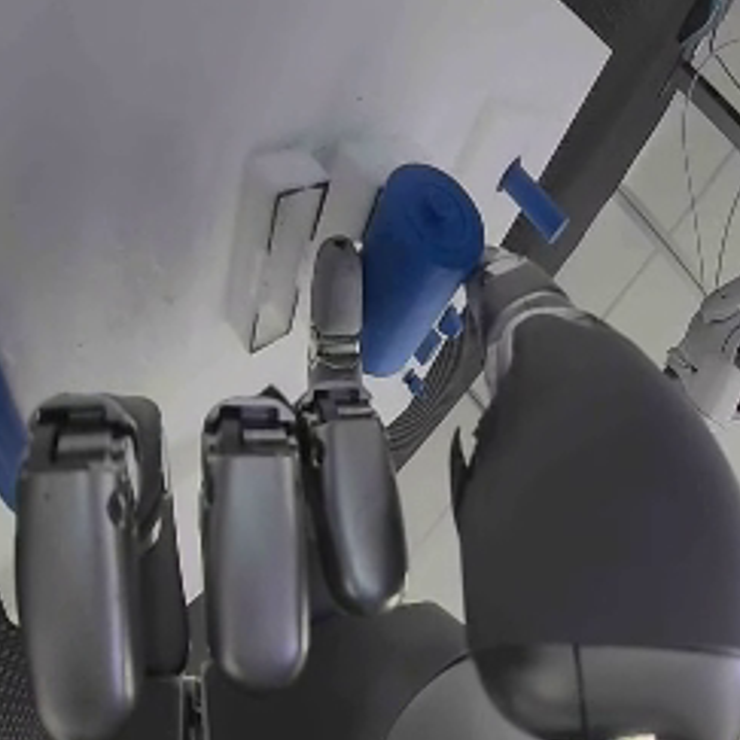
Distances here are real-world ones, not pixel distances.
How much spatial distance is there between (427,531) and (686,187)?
141.7 cm

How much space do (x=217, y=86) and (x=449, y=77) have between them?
0.091 metres

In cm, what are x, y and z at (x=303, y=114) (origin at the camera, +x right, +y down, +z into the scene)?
(-1.9, -5.6, 10.4)

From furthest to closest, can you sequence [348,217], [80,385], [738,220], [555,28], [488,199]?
[738,220] → [488,199] → [555,28] → [348,217] → [80,385]

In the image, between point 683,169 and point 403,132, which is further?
point 683,169

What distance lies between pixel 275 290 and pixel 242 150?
40mm

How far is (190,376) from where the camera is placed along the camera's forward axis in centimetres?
14.0

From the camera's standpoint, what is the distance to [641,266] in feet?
4.176

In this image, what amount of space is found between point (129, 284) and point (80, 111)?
41 mm

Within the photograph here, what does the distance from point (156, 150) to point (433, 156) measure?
117 mm

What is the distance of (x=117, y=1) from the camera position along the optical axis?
54mm

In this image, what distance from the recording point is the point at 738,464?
3.419 ft

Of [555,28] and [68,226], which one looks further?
[555,28]

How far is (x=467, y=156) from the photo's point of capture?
184 millimetres

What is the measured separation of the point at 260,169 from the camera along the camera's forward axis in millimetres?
103

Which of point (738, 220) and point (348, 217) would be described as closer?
point (348, 217)

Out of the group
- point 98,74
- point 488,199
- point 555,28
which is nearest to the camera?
point 98,74

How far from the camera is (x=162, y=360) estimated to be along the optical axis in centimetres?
12.4

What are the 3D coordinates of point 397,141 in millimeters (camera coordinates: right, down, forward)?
(9, -67, 140)

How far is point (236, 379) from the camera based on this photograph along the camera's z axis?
165 millimetres

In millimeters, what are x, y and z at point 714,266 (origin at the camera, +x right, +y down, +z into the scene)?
(1191, -295, 1085)

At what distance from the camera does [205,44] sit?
0.236 feet

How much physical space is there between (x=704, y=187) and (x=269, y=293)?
5.290 feet
